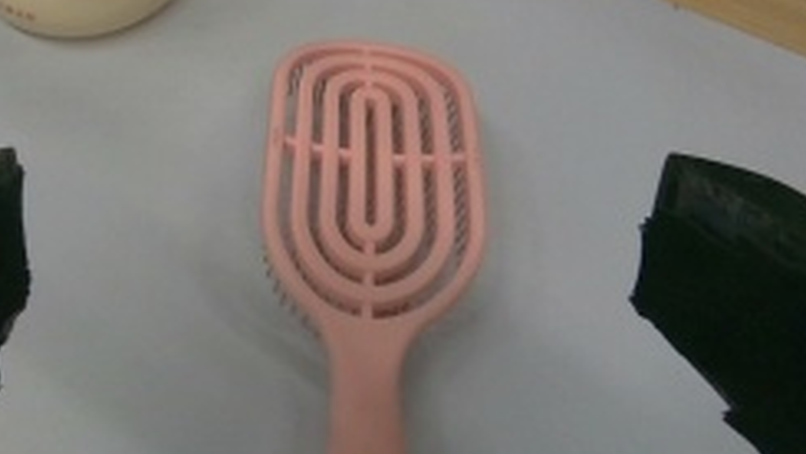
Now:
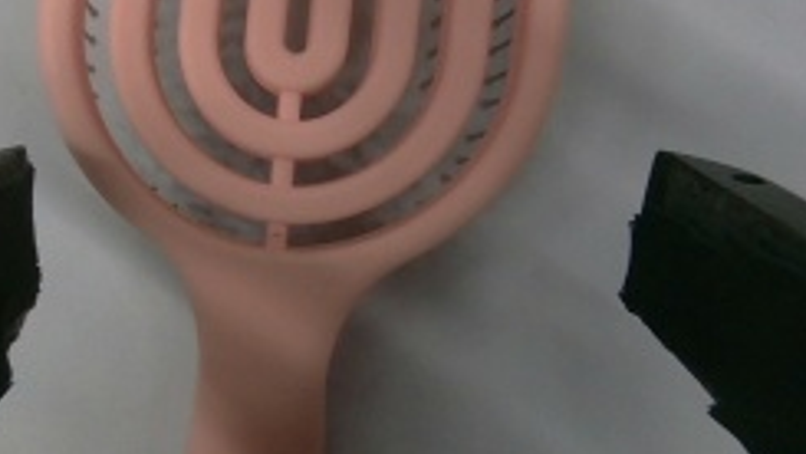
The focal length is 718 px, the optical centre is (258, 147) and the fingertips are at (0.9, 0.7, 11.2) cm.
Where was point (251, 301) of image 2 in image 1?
[356, 346]
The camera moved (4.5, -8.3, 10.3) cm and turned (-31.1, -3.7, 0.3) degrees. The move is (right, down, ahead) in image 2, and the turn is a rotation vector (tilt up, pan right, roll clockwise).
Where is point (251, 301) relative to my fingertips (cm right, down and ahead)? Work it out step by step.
In image 1: (356, 346)
Lens distortion: small
Without the rotation = (356, 346) rotated by (31.1, 3.7, -0.3) degrees = (405, -54)
Shift in y = -54 − 301 = -355 px
Pixels from centre = -54 − 147 = -201 px
Depth = (focal length × move down − pixels from centre × move ahead) ÷ shift = (718 × (-8.3) − (-201) × 10.3) ÷ (-355) = (-5959.4 − (-2070.3)) ÷ (-355) = -3889.1 ÷ (-355) = 11.0 cm
Right of the camera = (x − centre x) × depth ÷ focal length = (251 − 258) × 11.0 ÷ 718 = -0.1 cm
Down from the camera = (y − centre y) × depth ÷ focal length = (301 − 147) × 11.0 ÷ 718 = 2.4 cm
From the fingertips = (right, down, depth) − fingertips = (-0.1, 2.4, 11.0) − (0.9, 0.7, 11.2) = (-1.0, 1.7, -0.2) cm
If I closed now, would that point be between the fingertips? maybe
